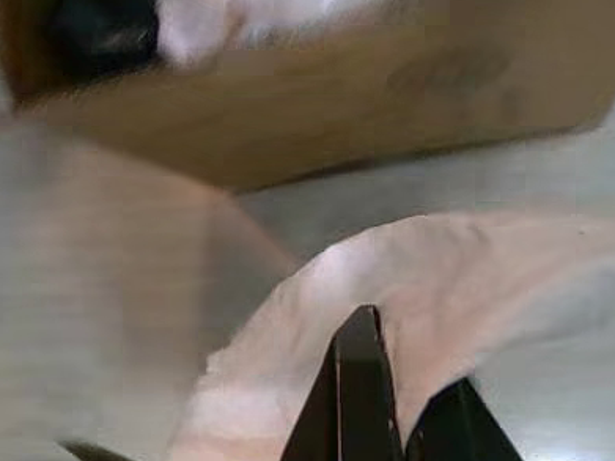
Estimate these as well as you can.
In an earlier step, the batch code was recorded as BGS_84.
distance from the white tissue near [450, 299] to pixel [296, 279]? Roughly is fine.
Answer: 66mm
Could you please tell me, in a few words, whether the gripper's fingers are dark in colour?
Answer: Yes, they are dark.
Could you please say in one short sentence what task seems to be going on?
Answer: The gripper seems to be handling a pale pink, cloth-like sheet near an open box.
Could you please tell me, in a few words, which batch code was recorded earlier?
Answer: BGS_84
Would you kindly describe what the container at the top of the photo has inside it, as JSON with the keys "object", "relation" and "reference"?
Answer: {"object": "pale crumpled material", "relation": "in", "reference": "brown box"}
